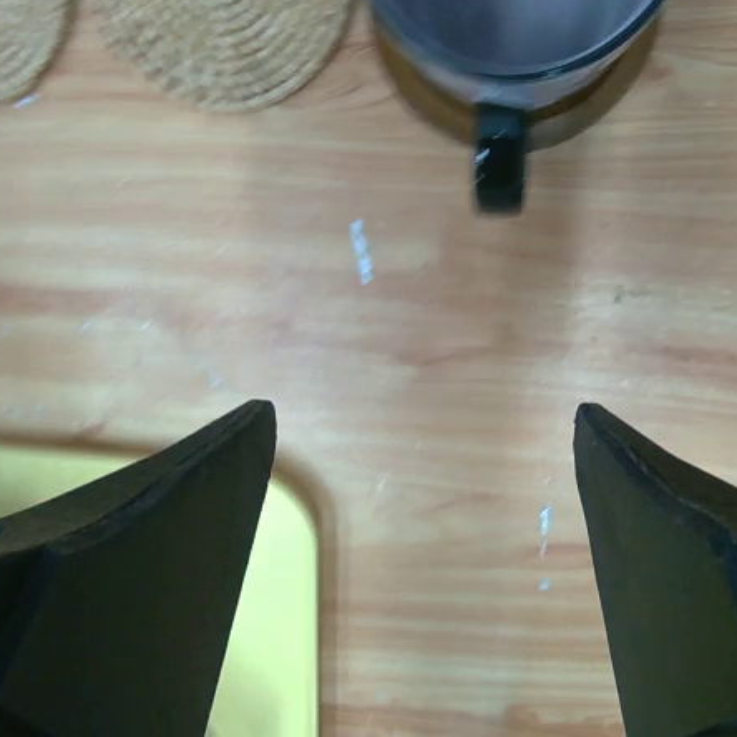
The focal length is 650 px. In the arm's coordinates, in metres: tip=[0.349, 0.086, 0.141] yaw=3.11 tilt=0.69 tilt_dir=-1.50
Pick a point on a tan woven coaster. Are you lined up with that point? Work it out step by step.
Tan woven coaster: pixel (231, 24)
Spot straight below the gripper: (460, 327)
Offset right in the picture ≈ -0.090 m
Offset up in the picture ≈ 0.120 m
Picture right, in the arm's axes = (cos(yaw), sin(yaw)) = (cos(3.11), sin(3.11)) = (-1.000, 0.032)
Picture up, in the arm's axes = (-sin(yaw), cos(yaw)) = (-0.032, -1.000)
Move = offset right × picture right + offset up × picture up = -0.090 × (-1.000, 0.032) + 0.120 × (-0.032, -1.000) = (0.086, -0.123) m
Goal = tip + move = (0.349, 0.086) + (0.086, -0.123) = (0.435, -0.037) m
Length of the move = √(0.086² + (-0.123)²) = 0.150 m
Lined up (within 0.02 m)? 0.150 ≥ 0.02, so no
